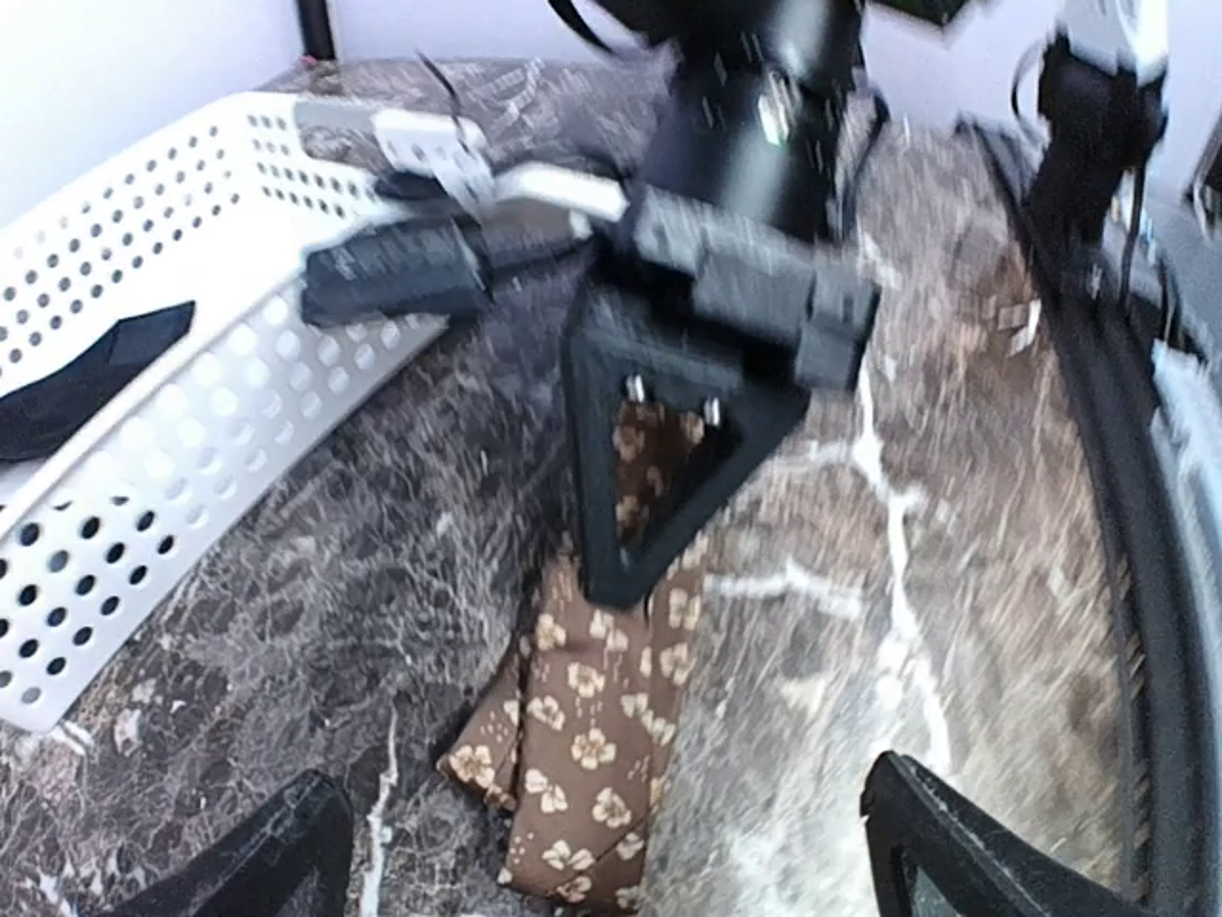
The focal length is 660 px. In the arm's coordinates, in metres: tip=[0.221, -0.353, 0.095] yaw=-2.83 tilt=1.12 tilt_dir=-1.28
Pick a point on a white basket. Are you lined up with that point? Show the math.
White basket: at (205, 214)
Going straight down, the gripper lands at: (601, 849)
Gap right in the image ≈ -0.232 m
Gap up in the image ≈ 0.302 m
Image right, in the arm's axes = (cos(yaw), sin(yaw)) = (cos(-2.83), sin(-2.83)) = (-0.952, -0.307)
Image up, in the arm's axes = (-sin(yaw), cos(yaw)) = (0.307, -0.952)
Move = gap right · image right + gap up · image up = -0.232 · (-0.952, -0.307) + 0.302 · (0.307, -0.952) = (0.314, -0.216) m
Goal = tip + move = (0.221, -0.353) + (0.314, -0.216) = (0.535, -0.569) m
Distance to move = √(0.314² + (-0.216)²) = 0.381 m
Lined up (within 0.02 m)? 0.381 ≥ 0.02, so no
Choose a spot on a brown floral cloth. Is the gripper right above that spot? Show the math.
Brown floral cloth: at (566, 744)
Going straight down, the gripper lands at: (601, 849)
Gap right in the image ≈ -0.009 m
Gap up in the image ≈ 0.027 m
Image right, in the arm's axes = (cos(yaw), sin(yaw)) = (cos(-2.83), sin(-2.83)) = (-0.952, -0.307)
Image up, in the arm's axes = (-sin(yaw), cos(yaw)) = (0.307, -0.952)
Move = gap right · image right + gap up · image up = -0.009 · (-0.952, -0.307) + 0.027 · (0.307, -0.952) = (0.017, -0.023) m
Goal = tip + move = (0.221, -0.353) + (0.017, -0.023) = (0.238, -0.376) m
Distance to move = √(0.017² + (-0.023)²) = 0.029 m
Lined up (within 0.02 m)? 0.029 ≥ 0.02, so no
